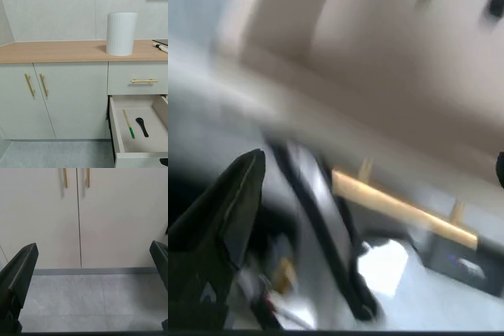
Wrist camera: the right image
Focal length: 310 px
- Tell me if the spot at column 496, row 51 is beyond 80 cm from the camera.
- no
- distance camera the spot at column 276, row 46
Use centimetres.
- 28.8 cm or so.
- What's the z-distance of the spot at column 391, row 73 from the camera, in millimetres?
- It's 370 mm away.
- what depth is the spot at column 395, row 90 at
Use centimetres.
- I'd estimate 37.0 cm.
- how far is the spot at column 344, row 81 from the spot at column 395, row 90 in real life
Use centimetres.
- The distance is about 6.3 cm.
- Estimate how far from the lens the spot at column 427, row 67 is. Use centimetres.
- Roughly 36.5 cm from the viewpoint.
